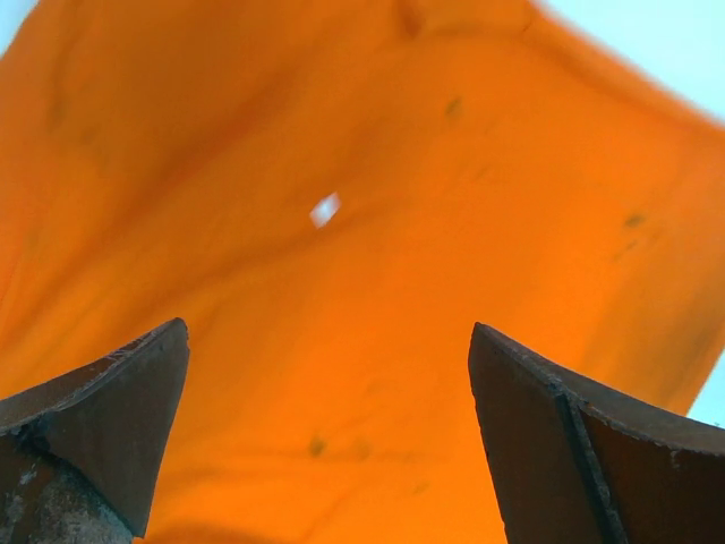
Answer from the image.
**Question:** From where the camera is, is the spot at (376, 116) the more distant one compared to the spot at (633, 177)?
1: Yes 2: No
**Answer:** 2

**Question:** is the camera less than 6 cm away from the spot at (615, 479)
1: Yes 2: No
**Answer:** 2

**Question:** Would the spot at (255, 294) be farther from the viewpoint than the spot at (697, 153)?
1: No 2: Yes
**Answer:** 1

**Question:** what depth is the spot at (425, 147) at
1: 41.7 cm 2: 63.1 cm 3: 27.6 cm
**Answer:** 3

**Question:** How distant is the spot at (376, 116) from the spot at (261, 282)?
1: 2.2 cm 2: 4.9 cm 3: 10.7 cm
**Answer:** 3

